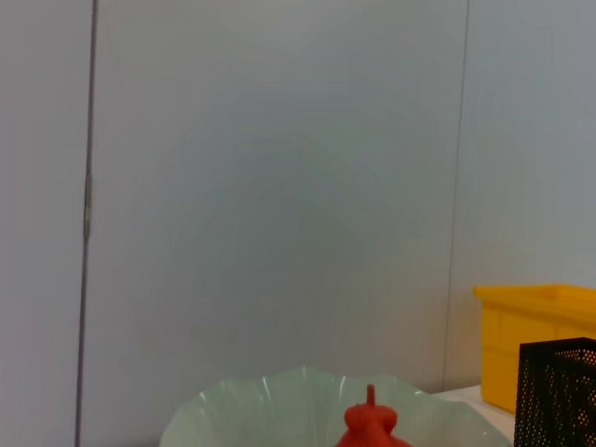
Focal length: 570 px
Q1. Along the viewing direction, how far away is the spot at x=550, y=157 (mm)? Answer in JSON.
A1. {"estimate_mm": 708}

Q2. I'd like to know the distance between the spot at x=442, y=373 and the spot at x=550, y=157. I need it in mm. Answer in JSON.
A2. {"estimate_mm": 300}

Q3. Compared to the spot at x=329, y=290, how much farther from the lens is the spot at x=442, y=373 (mm)? Answer in JSON.
A3. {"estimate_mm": 91}

Q4. Give the depth of the spot at x=508, y=160 relative to the camera. I need it in mm. Answer in JSON.
A4. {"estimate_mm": 669}

